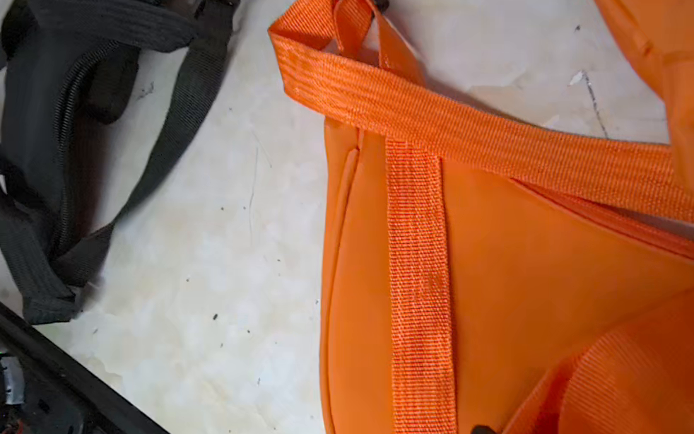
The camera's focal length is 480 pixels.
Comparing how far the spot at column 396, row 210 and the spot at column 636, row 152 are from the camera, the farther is the spot at column 396, row 210.
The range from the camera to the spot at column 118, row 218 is 34 cm.
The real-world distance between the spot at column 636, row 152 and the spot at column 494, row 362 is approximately 9 cm.
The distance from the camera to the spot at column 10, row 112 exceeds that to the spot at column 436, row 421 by 20 cm.
